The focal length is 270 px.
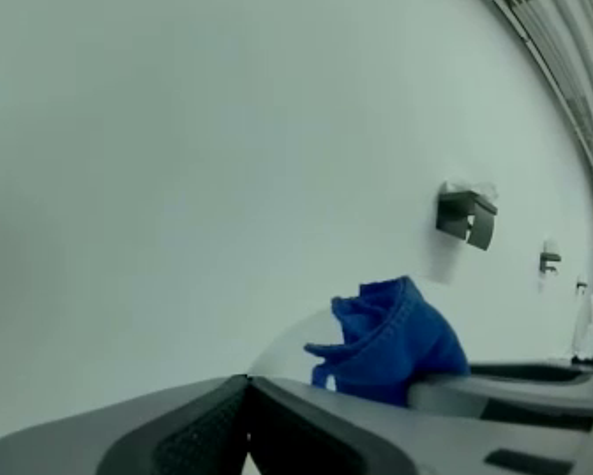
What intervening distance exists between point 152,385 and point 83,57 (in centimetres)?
60.2

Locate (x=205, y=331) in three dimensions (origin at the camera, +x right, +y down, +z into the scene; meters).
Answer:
(-0.155, 0.165, 0.430)

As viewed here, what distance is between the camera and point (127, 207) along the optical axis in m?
0.370

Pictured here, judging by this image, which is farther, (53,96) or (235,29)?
(235,29)

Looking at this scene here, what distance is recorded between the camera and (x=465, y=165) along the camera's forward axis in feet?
2.676

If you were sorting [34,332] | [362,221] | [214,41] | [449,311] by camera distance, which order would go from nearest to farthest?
[34,332] < [214,41] < [362,221] < [449,311]

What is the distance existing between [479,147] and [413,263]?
556 millimetres

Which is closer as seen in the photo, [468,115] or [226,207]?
[226,207]

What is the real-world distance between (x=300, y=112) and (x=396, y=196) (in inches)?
12.09

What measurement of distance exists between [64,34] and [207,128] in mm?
334

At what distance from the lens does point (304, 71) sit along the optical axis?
52.9 centimetres

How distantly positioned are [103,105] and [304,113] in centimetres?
38.1

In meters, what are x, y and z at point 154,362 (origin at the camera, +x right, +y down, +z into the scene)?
(-0.237, 0.218, 0.386)

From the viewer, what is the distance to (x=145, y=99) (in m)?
0.380

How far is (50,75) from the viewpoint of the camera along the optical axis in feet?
0.968

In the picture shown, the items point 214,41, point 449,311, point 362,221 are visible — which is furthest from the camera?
point 449,311

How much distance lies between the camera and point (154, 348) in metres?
0.387

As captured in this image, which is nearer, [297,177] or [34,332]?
[34,332]

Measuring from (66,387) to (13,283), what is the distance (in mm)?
201

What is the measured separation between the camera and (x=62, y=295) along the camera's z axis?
1.037 ft

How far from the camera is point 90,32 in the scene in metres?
0.323

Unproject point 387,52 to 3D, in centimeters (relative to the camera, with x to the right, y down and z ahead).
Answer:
(26.7, -50.7, 65.7)

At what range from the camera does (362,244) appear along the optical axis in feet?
1.961
